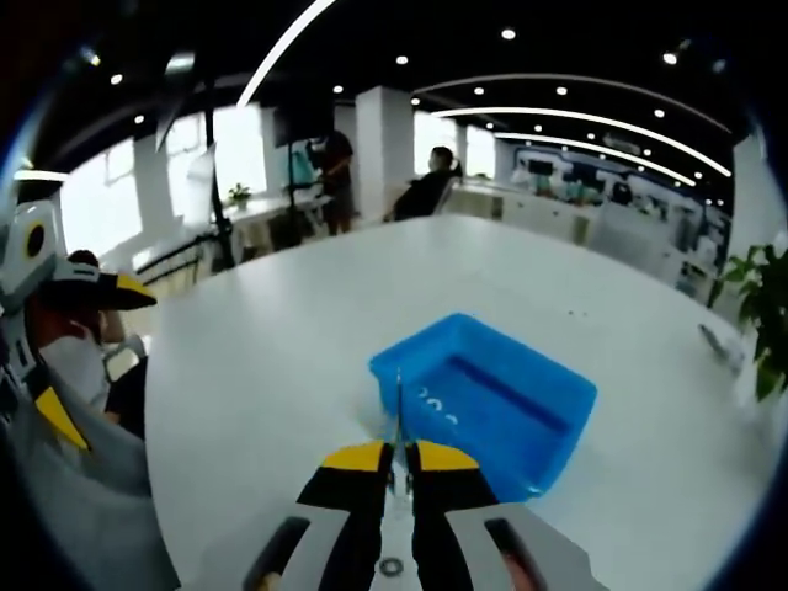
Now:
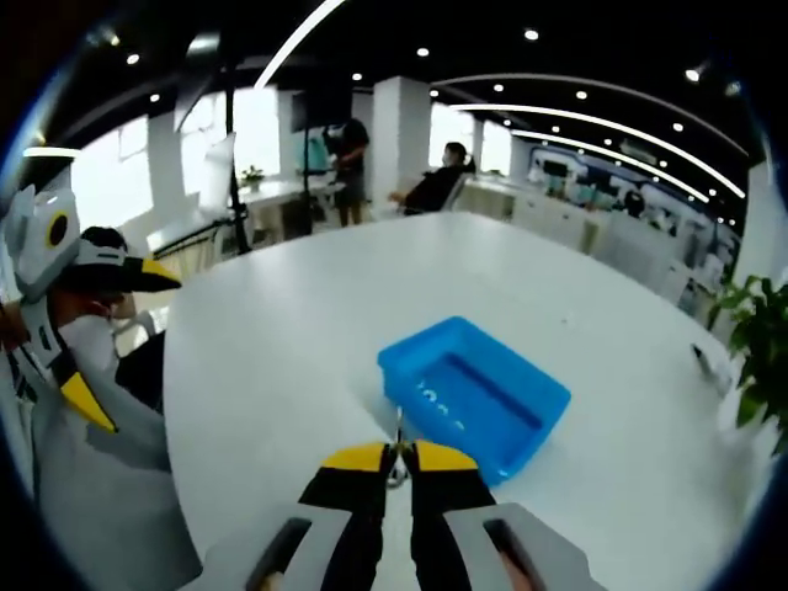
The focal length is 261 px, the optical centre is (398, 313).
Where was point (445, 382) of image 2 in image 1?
[450, 388]
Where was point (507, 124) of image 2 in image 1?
[490, 128]
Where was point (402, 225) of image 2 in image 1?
[391, 231]
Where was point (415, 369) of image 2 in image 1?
[415, 376]
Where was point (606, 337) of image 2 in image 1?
[616, 326]
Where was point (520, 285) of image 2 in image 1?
[519, 279]
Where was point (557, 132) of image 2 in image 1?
[539, 131]
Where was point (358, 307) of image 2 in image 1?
[349, 314]
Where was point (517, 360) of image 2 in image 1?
[531, 355]
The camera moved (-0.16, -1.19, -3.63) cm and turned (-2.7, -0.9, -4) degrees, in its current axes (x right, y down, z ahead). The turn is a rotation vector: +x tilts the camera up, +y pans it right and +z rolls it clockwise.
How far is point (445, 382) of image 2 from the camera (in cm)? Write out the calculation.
Match in image 1: (450, 388)
Lens distortion: small
Without the rotation = (450, 388) rotated by (2.7, 0.9, 4) degrees = (449, 379)
Shift in x = 449 - 445 = 4 px, too small to triangulate
Estimated depth ≈ 29.3 cm
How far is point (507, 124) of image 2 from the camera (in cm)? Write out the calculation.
Match in image 1: (490, 128)
Lens distortion: too large to triangulate
Estimated depth ≈ 427.6 cm
